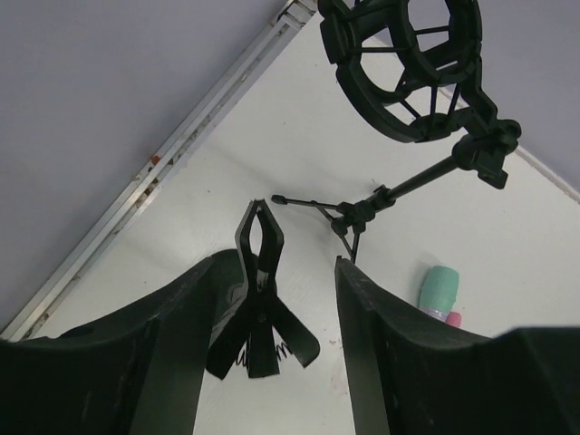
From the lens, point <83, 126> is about 32 cm away.
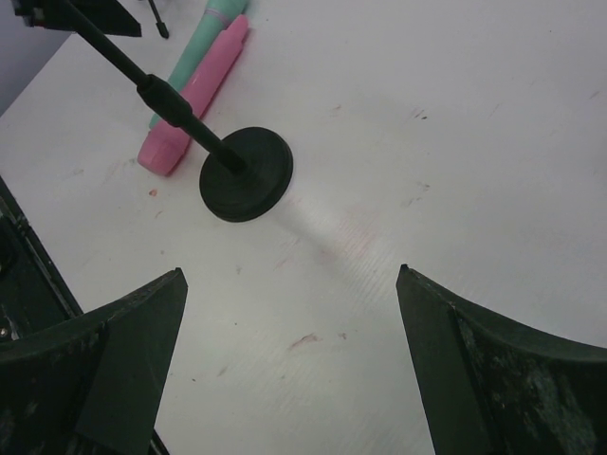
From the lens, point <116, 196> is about 48 cm away.
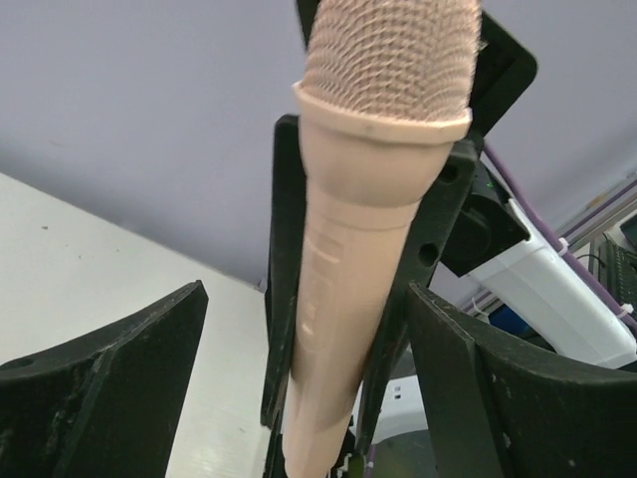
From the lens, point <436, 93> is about 10 cm away.
